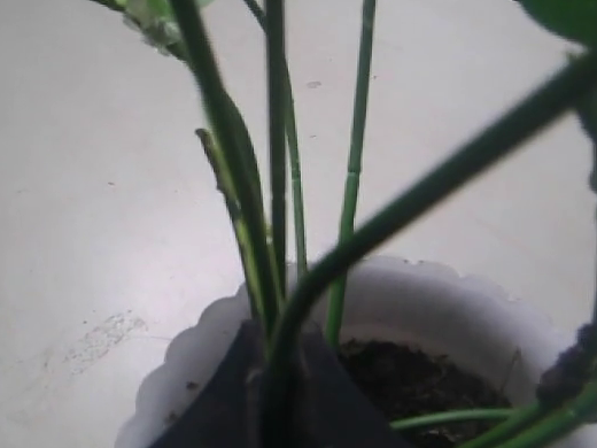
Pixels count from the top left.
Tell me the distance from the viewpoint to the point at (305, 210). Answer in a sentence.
Its depth is about 26.9 centimetres.

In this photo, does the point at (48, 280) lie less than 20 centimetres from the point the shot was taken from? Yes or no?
No.

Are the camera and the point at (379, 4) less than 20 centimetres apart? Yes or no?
No.

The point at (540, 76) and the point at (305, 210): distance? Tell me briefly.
Straight line: 16.5 centimetres.

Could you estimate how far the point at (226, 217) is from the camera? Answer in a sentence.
That's 26.8 centimetres.

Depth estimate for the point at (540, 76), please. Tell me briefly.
32.7 centimetres from the camera.

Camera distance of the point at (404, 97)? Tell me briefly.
Roughly 32.2 centimetres from the viewpoint.

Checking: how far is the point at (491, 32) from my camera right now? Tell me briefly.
Estimated at 35.9 centimetres.

